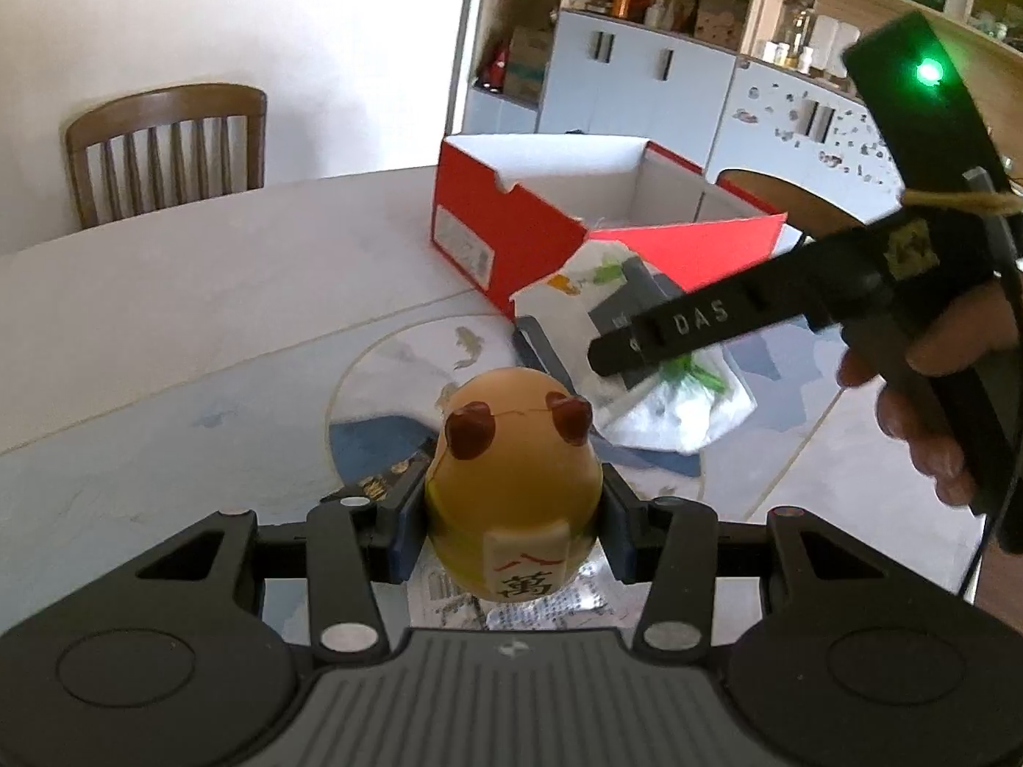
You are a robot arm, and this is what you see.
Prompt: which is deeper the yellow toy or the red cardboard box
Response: The red cardboard box

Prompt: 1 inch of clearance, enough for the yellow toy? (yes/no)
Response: No

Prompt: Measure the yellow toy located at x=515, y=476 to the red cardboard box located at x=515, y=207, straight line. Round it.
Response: 13 inches

